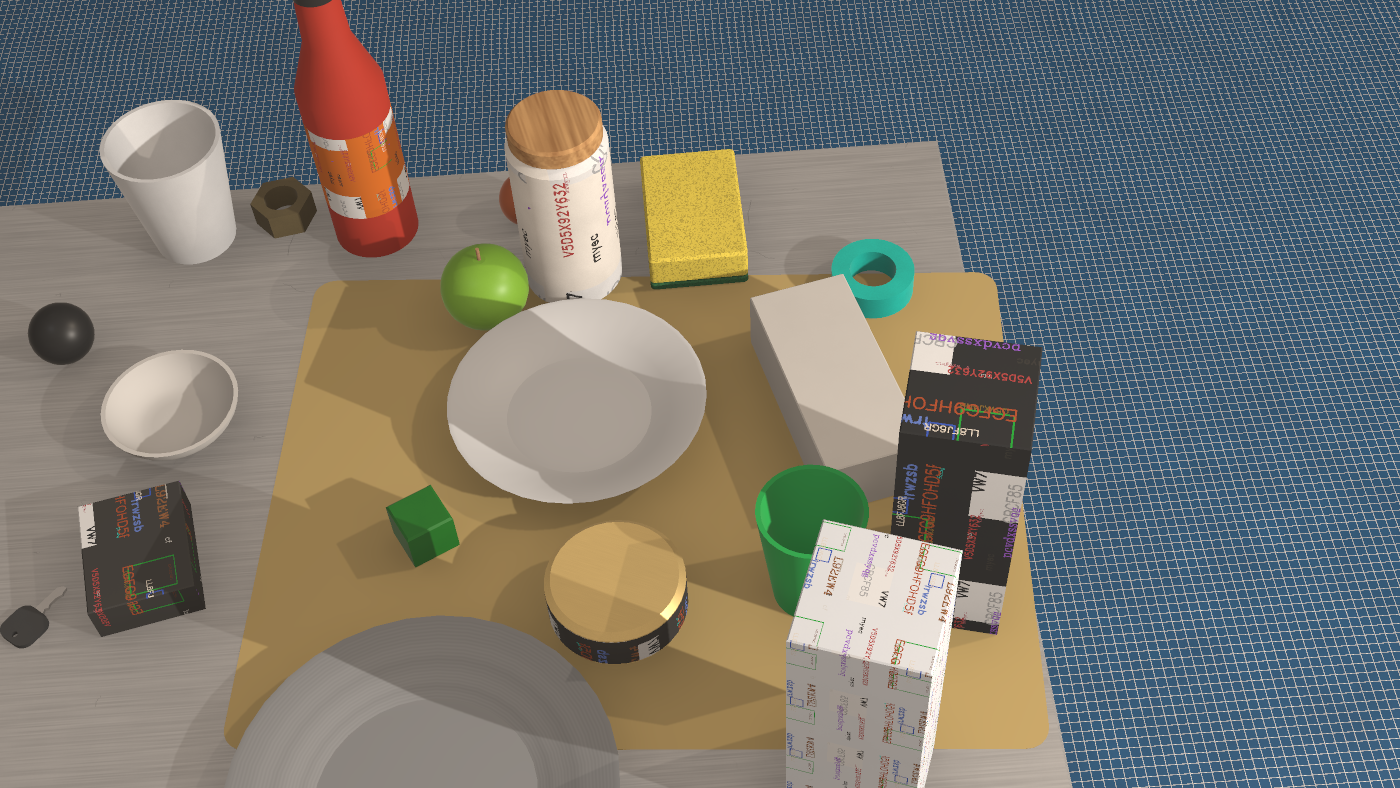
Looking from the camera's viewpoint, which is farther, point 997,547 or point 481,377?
point 481,377

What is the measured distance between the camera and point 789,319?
3.699 ft

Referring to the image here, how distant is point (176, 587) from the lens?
40.94 inches

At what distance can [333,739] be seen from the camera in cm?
99.7

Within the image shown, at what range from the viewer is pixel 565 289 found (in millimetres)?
1182

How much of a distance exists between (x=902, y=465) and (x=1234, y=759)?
1150mm

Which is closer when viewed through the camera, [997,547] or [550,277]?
[997,547]

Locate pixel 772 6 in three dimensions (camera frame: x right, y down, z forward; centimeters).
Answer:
(11.4, -60.9, 271.6)

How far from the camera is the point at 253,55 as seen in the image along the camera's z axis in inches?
105.97

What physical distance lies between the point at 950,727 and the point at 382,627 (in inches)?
13.33

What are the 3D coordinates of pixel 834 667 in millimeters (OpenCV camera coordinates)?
(63, 127, 803)

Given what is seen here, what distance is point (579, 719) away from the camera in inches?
38.92

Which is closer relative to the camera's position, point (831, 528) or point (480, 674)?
point (831, 528)

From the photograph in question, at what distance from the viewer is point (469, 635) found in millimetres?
1024

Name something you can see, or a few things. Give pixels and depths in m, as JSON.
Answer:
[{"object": "can", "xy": [616, 592], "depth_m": 1.017}, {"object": "cup", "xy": [184, 199], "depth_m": 1.184}]

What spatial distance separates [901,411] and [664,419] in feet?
0.517

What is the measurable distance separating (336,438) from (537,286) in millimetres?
173

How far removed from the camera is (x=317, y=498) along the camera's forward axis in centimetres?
111.1
